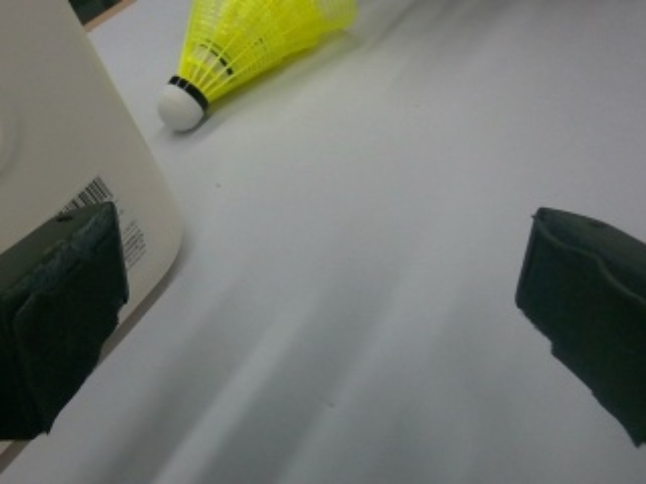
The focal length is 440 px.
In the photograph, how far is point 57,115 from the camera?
4.59 inches

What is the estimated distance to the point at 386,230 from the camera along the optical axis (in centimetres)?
17.7

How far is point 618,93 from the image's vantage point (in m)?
0.204

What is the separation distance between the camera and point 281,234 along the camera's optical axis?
0.612 ft

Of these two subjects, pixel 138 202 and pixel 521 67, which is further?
pixel 521 67

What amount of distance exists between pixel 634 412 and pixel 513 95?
0.182m

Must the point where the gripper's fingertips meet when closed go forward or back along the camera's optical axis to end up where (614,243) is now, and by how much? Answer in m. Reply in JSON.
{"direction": "back", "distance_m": 0.037}

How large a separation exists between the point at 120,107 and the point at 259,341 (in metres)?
0.093

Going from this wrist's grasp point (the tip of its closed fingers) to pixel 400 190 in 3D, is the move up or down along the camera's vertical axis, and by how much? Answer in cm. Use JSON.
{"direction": "up", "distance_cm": 2.4}

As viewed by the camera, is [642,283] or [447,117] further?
[447,117]

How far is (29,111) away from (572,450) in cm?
16.7

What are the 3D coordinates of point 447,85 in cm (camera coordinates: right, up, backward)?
(6.4, 8.2, -23.3)

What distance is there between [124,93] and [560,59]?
0.276 m

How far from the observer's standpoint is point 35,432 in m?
0.066

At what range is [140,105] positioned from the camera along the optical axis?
291mm

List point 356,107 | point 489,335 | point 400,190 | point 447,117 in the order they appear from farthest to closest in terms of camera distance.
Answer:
point 356,107
point 447,117
point 400,190
point 489,335

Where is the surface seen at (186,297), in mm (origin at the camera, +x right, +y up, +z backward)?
(-55, -23, -174)

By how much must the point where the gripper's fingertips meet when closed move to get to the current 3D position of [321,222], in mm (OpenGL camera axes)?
(-2, 10, -75)

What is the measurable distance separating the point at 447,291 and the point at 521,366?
33mm

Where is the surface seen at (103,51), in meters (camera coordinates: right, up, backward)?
(-0.194, 0.169, -0.373)

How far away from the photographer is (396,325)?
0.491 ft

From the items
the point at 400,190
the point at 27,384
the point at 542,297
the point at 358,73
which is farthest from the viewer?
the point at 358,73

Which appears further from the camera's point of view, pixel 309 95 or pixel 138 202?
pixel 309 95

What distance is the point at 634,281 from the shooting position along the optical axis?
0.068 metres

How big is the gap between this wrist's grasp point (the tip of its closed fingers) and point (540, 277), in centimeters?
4.8

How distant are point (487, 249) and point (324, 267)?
0.060 m

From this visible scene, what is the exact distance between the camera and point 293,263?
175 millimetres
